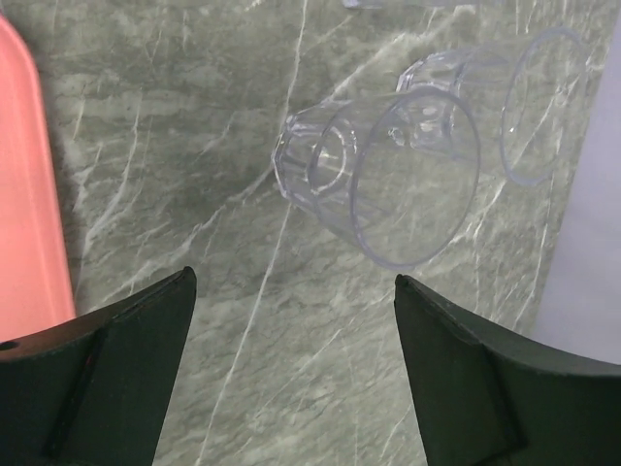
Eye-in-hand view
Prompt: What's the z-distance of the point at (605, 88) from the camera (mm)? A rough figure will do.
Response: 428

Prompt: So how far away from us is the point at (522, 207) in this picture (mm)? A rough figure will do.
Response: 405

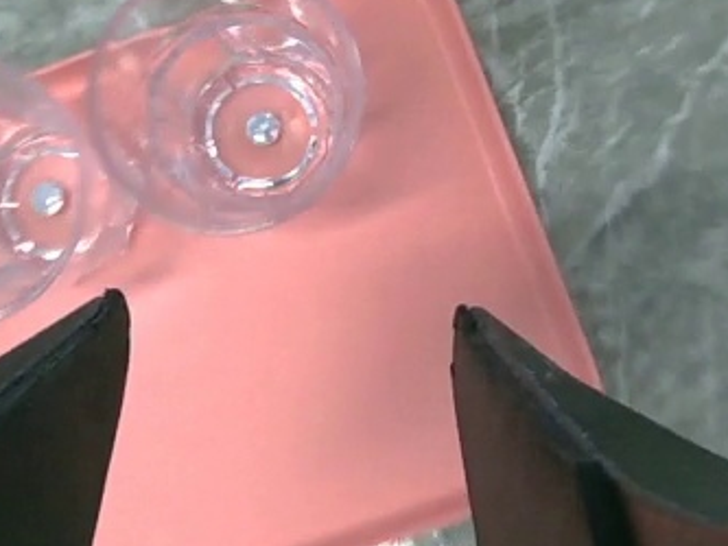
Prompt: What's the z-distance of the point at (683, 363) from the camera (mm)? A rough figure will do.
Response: 344

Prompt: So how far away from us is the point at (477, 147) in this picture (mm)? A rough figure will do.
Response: 339

